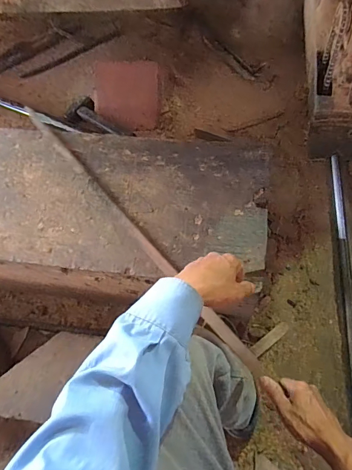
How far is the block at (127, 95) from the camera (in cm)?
117.0
